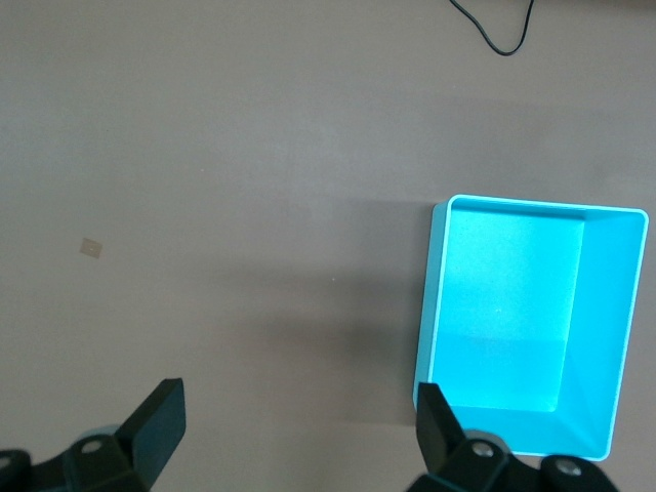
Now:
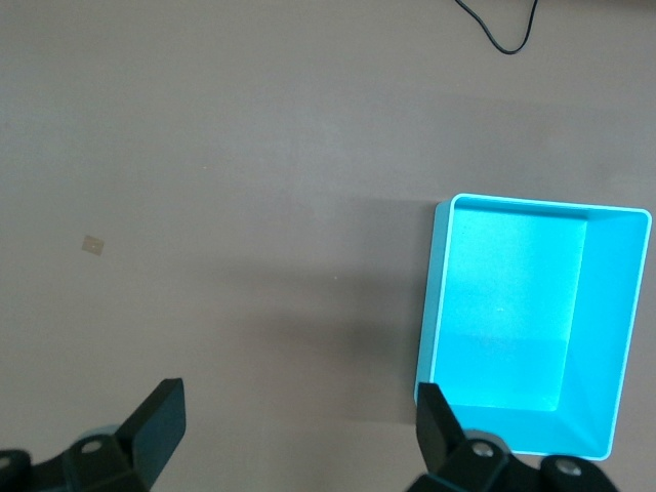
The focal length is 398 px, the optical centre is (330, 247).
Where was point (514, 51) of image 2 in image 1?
[510, 53]
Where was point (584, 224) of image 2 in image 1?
[582, 225]
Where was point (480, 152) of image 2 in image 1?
[477, 153]
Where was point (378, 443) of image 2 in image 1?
[377, 444]
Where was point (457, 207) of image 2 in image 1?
[454, 208]
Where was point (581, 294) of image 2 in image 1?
[579, 294]
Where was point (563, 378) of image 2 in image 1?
[561, 379]
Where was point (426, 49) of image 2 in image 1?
[423, 51]
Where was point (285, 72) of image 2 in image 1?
[282, 74]
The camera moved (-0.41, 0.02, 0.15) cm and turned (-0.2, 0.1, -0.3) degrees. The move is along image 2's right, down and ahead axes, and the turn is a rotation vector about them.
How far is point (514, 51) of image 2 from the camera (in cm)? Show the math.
Match in image 1: (510, 53)
Lens distortion: small
Corrected for the turn = (510, 53) rotated by (0.2, -0.1, 0.3) degrees = (510, 52)
Shift in x = 510 - 514 = -4 px, too small to triangulate
Depth by eye ~ 54.4 cm
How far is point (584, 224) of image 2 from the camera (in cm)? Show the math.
Match in image 1: (582, 225)
Lens distortion: small
Corrected for the turn = (582, 225) rotated by (0.2, -0.1, 0.3) degrees = (581, 225)
Shift in x = 581 - 584 = -3 px, too small to triangulate
Depth by eye ~ 56.8 cm
